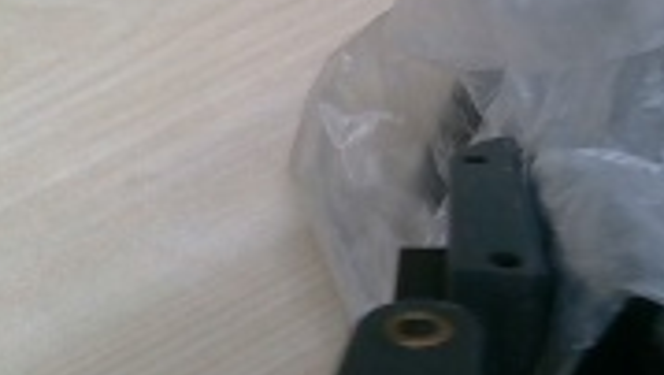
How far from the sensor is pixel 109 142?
19.5 centimetres

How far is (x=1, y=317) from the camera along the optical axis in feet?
0.579

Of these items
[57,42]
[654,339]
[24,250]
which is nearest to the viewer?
[654,339]

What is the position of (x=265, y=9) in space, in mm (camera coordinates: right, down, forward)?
(-16, -46, 214)

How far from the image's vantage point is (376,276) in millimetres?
172

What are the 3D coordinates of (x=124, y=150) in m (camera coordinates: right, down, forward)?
(-0.046, -0.008, 0.194)

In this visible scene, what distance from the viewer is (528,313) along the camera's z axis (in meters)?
0.080

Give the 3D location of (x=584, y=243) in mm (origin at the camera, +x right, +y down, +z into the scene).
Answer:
(28, 6, 85)

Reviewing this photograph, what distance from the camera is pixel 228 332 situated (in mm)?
179

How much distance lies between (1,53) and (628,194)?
16.0cm

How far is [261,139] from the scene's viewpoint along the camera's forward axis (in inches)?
7.84

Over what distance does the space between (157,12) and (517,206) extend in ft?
0.463

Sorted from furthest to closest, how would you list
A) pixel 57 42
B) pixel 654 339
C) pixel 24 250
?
pixel 57 42 > pixel 24 250 > pixel 654 339

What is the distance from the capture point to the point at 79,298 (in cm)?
17.9

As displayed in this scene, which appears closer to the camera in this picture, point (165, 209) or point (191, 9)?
point (165, 209)

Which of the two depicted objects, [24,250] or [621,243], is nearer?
[621,243]

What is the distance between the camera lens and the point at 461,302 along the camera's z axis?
82 mm

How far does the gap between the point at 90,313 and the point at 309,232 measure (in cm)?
4.9

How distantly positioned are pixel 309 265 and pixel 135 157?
47 millimetres

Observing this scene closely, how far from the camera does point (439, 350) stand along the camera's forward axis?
72mm

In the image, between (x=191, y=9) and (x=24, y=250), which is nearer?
(x=24, y=250)

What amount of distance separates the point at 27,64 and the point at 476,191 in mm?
138

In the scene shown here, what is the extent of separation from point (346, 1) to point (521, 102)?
108 millimetres
